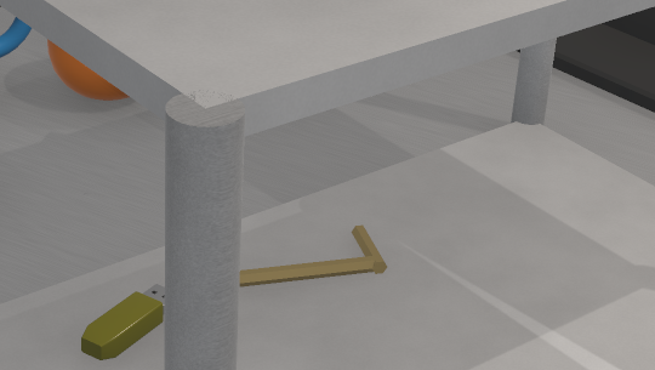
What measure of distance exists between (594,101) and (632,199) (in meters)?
0.121

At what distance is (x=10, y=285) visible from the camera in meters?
0.634

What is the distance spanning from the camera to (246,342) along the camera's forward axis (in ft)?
1.943

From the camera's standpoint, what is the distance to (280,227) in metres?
0.668

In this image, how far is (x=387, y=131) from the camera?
77.3 centimetres

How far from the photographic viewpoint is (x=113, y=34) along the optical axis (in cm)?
34.8

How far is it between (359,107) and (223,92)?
47.2 centimetres

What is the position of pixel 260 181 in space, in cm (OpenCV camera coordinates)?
(-3.2, -0.2, 72.2)

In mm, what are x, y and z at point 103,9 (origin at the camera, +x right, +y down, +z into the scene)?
(-53, -42, 360)

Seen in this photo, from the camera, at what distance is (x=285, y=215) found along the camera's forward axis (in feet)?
2.222

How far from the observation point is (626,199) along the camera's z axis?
2.321 feet

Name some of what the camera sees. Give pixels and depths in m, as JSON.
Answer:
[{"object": "hex key", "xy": [322, 267], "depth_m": 0.632}, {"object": "USB stick", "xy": [124, 324], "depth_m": 0.581}]

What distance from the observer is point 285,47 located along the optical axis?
0.347 meters
